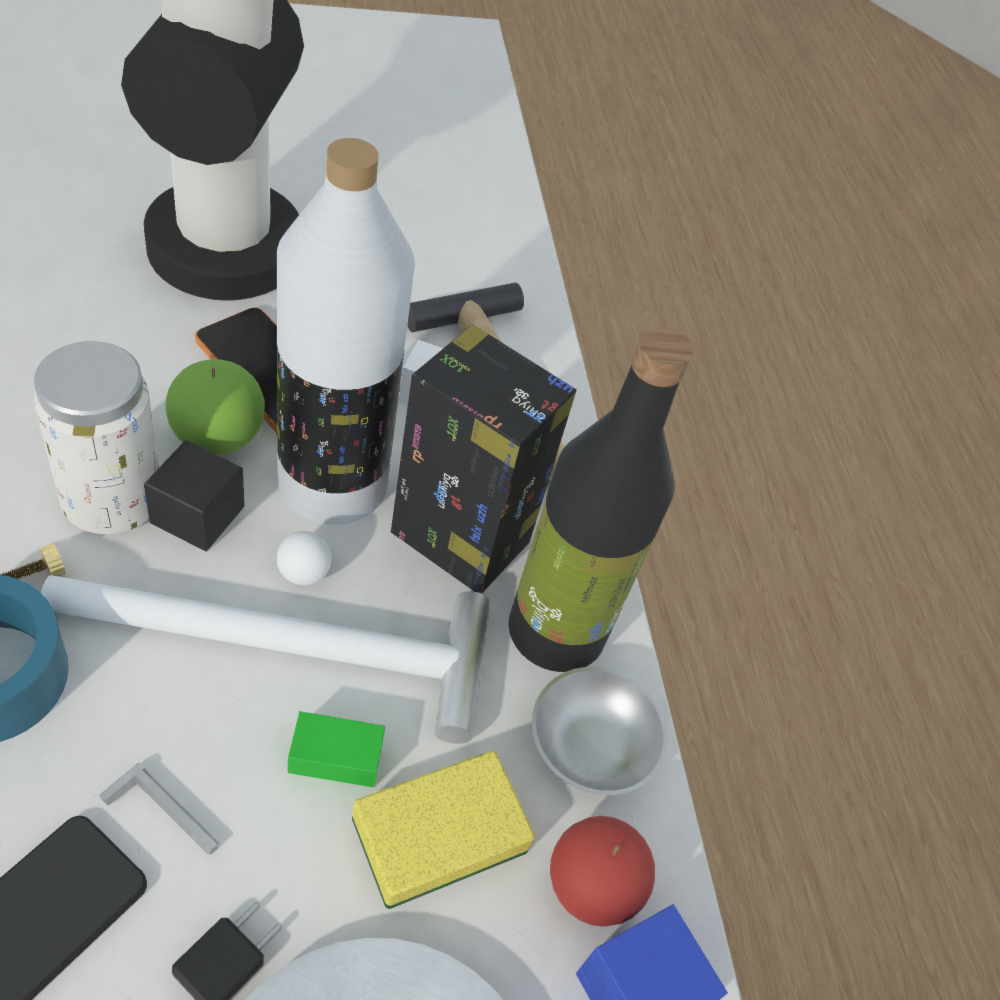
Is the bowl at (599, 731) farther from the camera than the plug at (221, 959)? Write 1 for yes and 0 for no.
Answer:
1
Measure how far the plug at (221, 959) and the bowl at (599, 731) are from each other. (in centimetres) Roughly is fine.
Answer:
About 29 centimeters.
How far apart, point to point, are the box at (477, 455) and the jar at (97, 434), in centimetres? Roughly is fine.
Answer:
About 25 centimeters.
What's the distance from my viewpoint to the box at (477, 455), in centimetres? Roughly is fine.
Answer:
About 74 centimeters.
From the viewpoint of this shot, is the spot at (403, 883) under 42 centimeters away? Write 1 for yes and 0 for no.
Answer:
0
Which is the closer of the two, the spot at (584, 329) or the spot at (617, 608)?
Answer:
The spot at (617, 608).
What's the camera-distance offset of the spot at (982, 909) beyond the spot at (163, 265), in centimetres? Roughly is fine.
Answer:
About 72 centimeters.
